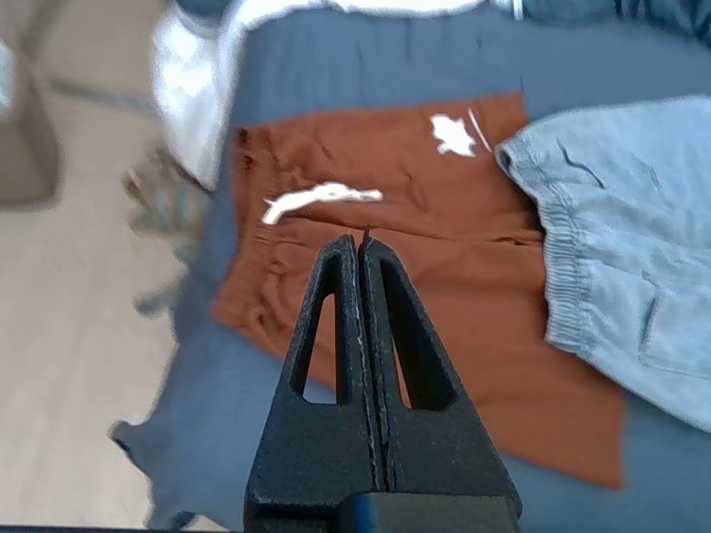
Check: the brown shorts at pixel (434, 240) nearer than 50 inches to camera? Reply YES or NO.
YES
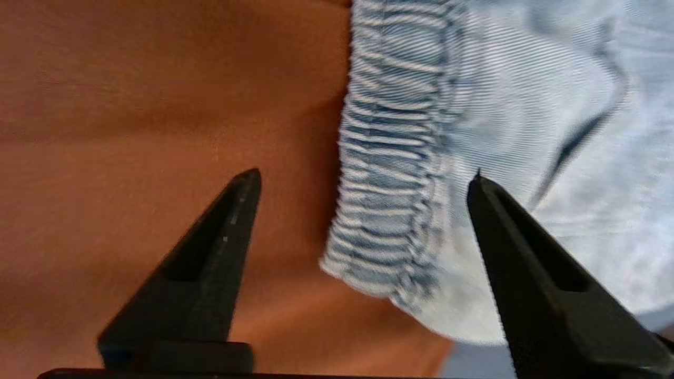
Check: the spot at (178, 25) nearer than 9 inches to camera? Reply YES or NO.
YES
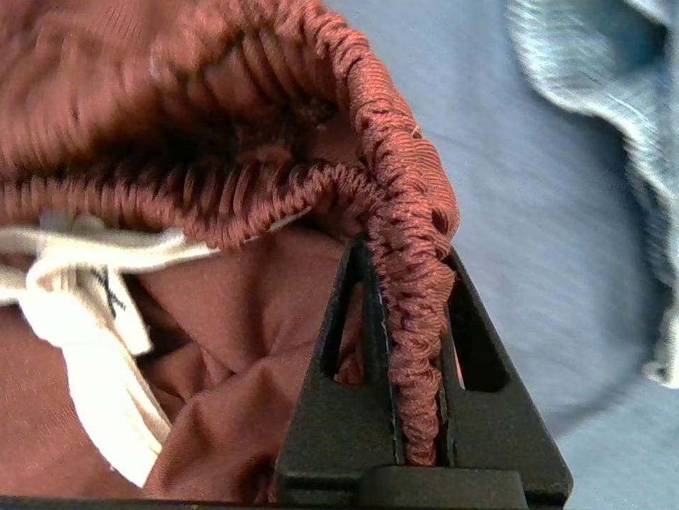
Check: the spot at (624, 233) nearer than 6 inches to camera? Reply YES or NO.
NO
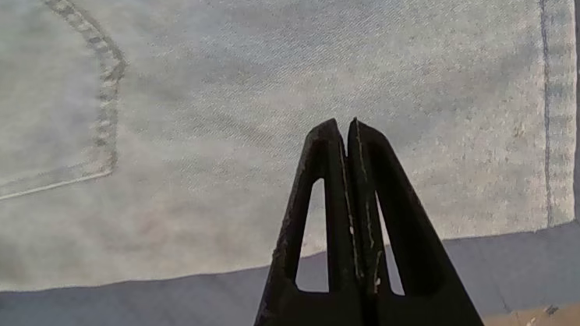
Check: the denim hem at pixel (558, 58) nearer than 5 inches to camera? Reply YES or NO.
NO
